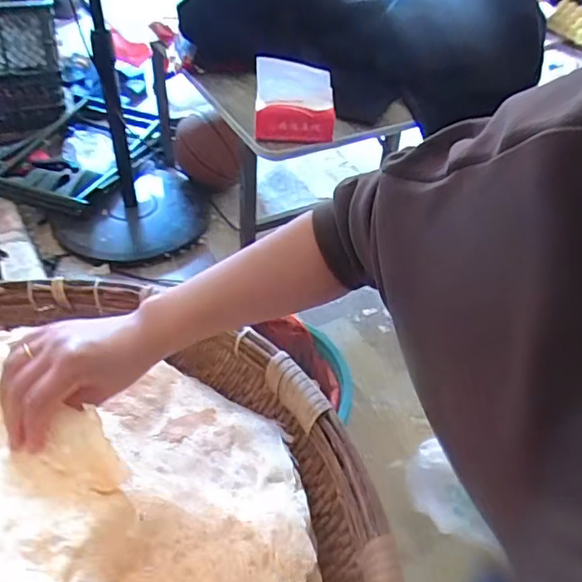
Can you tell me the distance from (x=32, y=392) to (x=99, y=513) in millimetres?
108

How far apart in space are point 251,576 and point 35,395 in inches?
8.58

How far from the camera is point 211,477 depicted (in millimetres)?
508

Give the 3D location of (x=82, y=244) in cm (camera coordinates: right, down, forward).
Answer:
(-46.1, -10.4, 124.8)

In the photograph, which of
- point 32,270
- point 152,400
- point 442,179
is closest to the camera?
point 442,179

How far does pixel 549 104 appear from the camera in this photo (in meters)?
0.273

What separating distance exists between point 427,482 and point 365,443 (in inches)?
6.16

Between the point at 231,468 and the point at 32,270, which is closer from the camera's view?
the point at 231,468

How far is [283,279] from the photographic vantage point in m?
0.502

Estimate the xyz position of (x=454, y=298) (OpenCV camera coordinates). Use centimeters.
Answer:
(9.7, 0.5, 33.4)

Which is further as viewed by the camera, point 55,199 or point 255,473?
point 55,199

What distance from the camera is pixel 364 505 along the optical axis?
477 millimetres

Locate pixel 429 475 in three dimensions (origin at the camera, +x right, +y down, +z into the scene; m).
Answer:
(0.214, 0.287, 0.876)

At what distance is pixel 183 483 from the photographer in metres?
0.497

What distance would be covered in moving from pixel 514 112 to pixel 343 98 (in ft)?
1.741

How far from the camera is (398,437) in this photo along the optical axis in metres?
1.028

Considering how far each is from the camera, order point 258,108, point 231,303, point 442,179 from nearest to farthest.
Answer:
point 442,179 → point 231,303 → point 258,108

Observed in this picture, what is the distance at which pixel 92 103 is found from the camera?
1.591 metres

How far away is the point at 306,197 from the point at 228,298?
109.7 cm

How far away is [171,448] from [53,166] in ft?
3.361

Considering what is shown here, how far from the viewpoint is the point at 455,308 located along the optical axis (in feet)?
1.096

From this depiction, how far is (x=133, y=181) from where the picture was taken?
1.385 metres

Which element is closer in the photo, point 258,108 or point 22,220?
point 258,108
